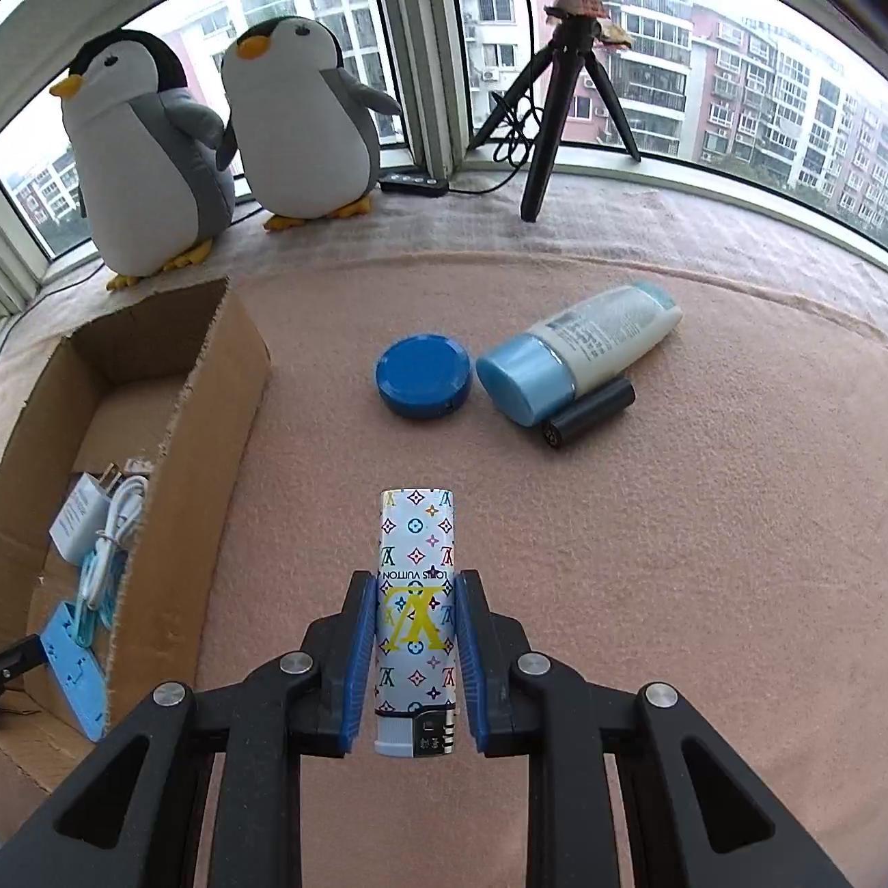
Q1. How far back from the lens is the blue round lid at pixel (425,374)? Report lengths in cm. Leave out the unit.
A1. 20.6

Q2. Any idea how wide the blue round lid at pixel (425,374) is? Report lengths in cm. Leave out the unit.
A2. 4.8

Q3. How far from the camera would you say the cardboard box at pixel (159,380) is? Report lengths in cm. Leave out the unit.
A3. 25.0

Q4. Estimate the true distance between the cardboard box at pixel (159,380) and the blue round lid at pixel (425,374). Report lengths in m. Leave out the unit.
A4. 0.188

